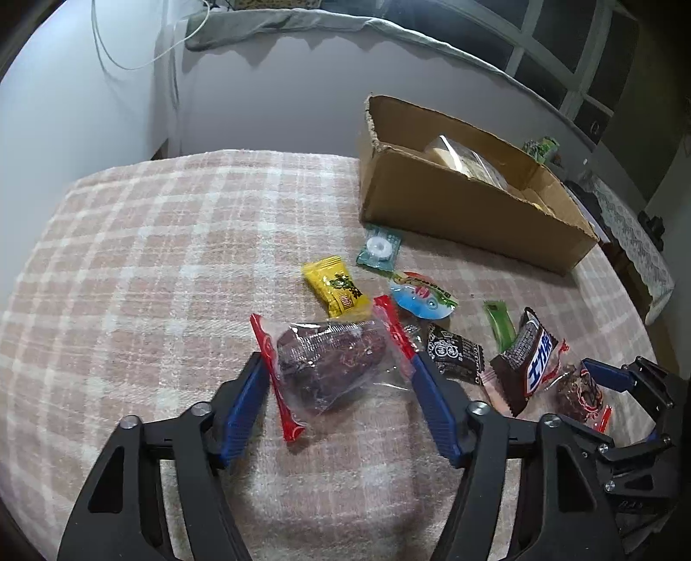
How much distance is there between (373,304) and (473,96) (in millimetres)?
765

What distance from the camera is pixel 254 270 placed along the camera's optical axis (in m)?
0.155

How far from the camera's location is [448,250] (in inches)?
7.86

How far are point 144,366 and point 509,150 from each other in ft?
1.414

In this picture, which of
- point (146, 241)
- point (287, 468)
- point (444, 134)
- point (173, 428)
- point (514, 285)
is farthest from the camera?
point (444, 134)

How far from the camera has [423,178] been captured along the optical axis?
15.7 cm

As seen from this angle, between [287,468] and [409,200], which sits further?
[409,200]

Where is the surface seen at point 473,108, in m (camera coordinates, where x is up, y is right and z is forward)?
(0.520, 0.389, 0.571)

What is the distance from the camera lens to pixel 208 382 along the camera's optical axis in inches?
4.39

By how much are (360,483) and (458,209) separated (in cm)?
18.2

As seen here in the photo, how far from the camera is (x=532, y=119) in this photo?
1.921ft

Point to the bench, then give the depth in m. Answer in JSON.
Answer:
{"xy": [151, 241], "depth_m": 0.153}

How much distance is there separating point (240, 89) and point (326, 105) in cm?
21.6

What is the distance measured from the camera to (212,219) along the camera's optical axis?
173 millimetres

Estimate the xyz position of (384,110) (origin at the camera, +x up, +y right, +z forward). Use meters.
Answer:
(0.205, 0.052, 0.256)

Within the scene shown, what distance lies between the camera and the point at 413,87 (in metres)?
0.521

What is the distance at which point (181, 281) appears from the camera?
5.52 inches
